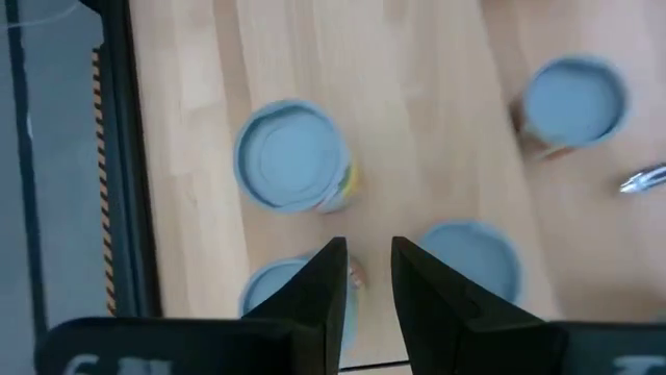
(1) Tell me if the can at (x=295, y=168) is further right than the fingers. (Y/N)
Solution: N
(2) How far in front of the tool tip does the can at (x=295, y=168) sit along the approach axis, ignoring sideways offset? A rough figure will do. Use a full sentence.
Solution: Counting only the direction the gripper points, the can at (x=295, y=168) is ahead of the jaw tips by 9 centimeters.
